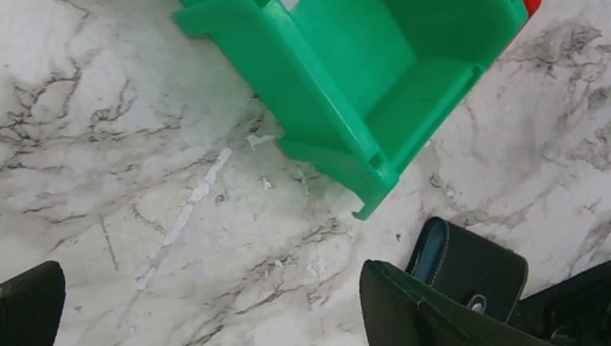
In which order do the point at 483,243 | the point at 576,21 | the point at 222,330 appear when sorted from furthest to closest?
the point at 576,21, the point at 483,243, the point at 222,330

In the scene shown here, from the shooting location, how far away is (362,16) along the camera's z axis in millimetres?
324

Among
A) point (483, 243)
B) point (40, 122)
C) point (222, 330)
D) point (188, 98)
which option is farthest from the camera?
point (483, 243)

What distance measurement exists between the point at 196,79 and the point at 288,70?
62mm

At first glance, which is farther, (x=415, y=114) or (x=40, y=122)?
(x=415, y=114)

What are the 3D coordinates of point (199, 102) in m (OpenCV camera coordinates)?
(-0.056, -0.037, 0.273)

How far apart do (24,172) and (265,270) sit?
0.147m

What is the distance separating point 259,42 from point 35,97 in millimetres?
105

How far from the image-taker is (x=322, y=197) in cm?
32.7

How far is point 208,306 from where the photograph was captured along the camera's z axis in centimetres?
29.3

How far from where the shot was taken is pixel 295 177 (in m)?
0.314

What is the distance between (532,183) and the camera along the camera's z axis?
0.443 metres

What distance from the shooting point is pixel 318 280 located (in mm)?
335

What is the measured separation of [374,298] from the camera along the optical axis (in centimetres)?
13.7

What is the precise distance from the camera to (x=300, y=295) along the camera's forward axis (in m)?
0.329

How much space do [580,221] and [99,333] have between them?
1.367 feet

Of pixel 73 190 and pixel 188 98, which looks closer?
pixel 73 190

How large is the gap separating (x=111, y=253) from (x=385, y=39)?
207mm

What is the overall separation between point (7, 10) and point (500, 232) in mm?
371

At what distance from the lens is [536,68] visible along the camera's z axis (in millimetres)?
422

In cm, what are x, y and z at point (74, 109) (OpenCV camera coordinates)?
(-10.9, -3.0, 23.8)

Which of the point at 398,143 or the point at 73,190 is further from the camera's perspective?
the point at 398,143

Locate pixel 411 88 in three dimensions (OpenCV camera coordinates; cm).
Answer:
(6.3, -5.0, 33.3)
